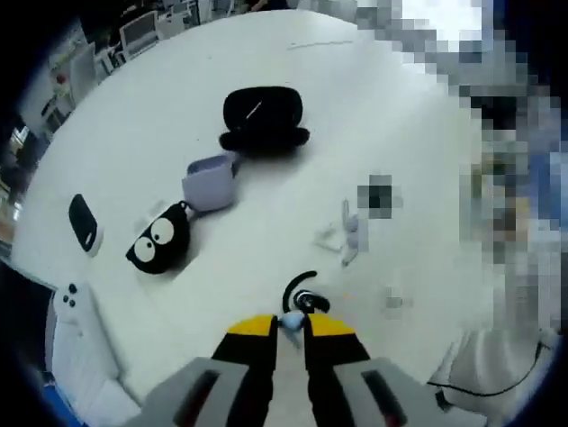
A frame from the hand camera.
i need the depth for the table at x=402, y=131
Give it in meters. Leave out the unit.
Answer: 0.245
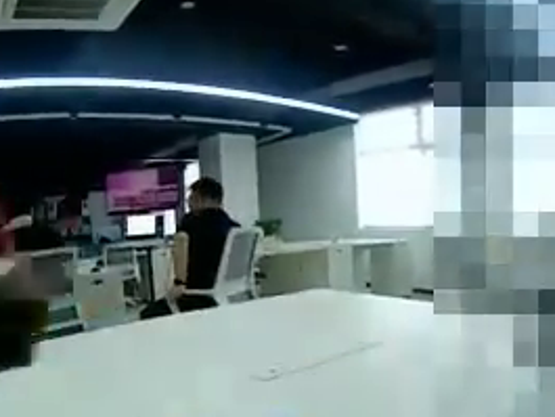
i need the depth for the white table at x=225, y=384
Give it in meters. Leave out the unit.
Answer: 0.641
